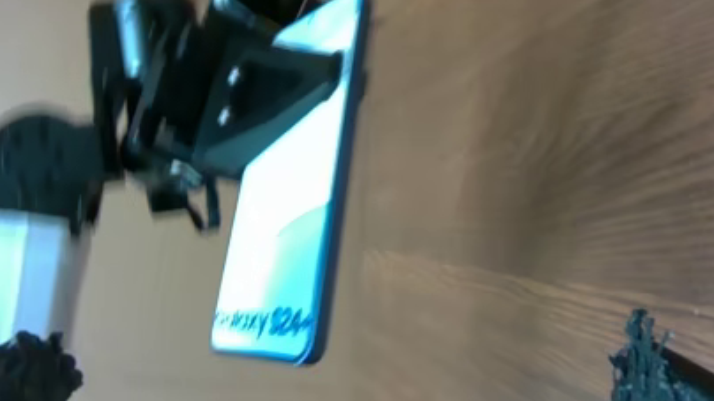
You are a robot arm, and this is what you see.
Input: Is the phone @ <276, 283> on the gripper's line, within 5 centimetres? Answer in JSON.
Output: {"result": false}
